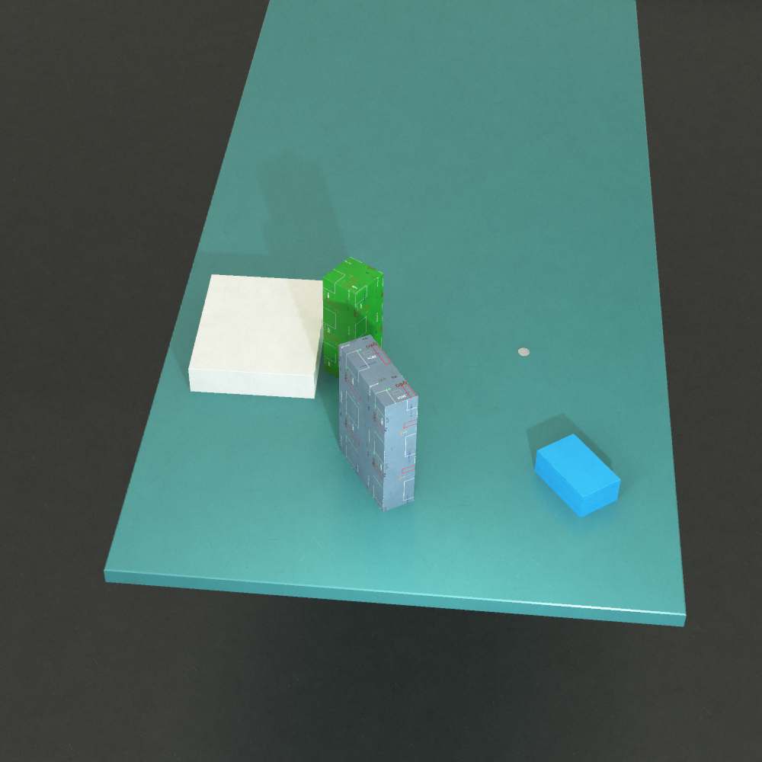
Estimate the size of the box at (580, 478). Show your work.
Actual size ~ 13.0 cm
Edges: (547, 445), (606, 504)
Apparent size = sqrt((606 - 547)**2 + (504 - 445)**2) = 83 px
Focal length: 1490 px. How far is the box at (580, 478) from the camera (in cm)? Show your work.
Depth = focal length * actual size / apparent size = 1490 * 13.0 / 83 = 233.4 cm
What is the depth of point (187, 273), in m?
4.217
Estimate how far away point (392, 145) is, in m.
3.063
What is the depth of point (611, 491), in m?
2.311
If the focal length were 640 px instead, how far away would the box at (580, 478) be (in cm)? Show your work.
Depth = focal length * actual size / apparent size = 640 * 13.0 / 83 = 100.2 cm
